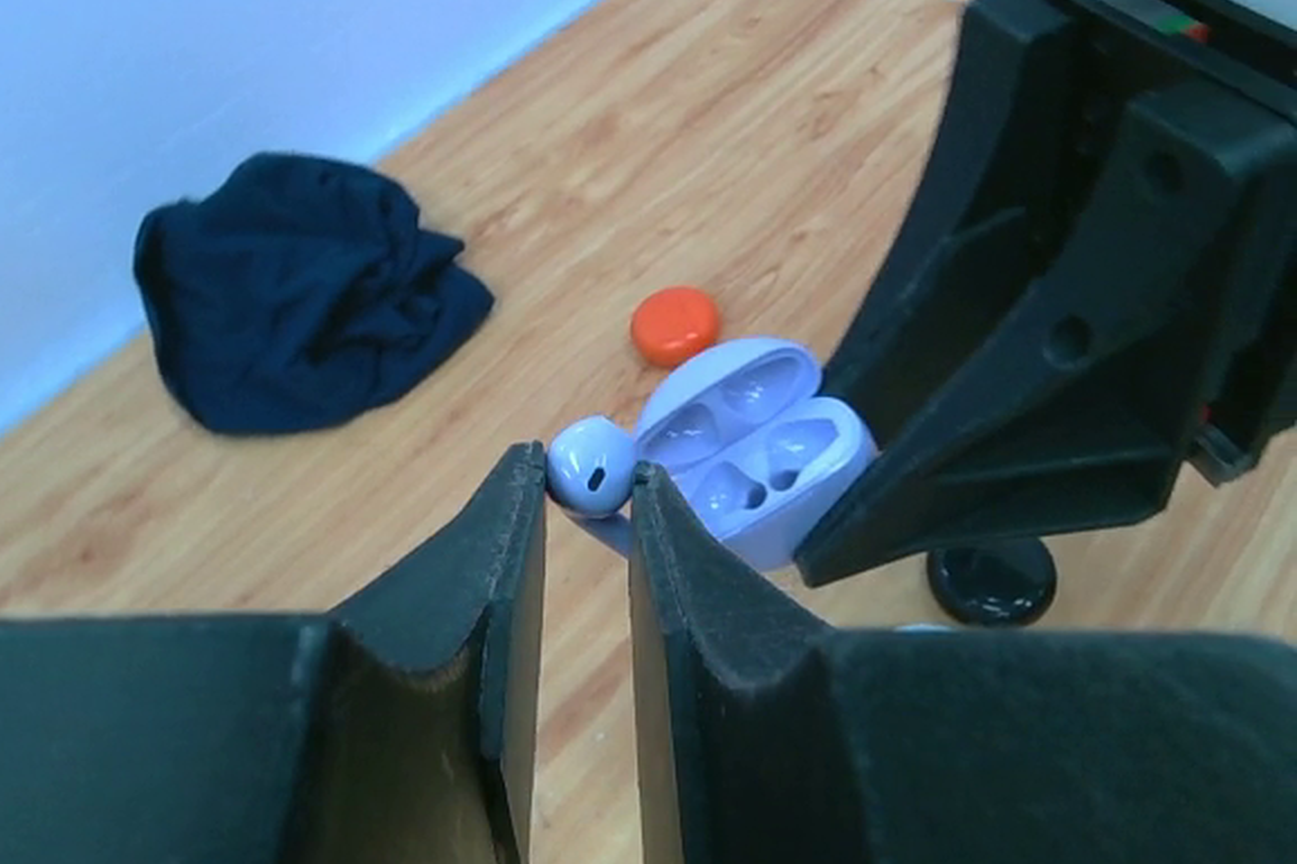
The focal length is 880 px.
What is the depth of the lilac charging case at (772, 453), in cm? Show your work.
Physical size: about 4.4 cm
Edge pixels: (682, 363), (826, 507)
Apparent size = sqrt((826 - 682)^2 + (507 - 363)^2) = 204 px
Distance = focal length * physical size / apparent size = 880 * 4.4 / 204 = 19.0 cm
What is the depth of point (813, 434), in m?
0.195
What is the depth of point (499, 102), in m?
0.705
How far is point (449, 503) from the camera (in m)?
0.460
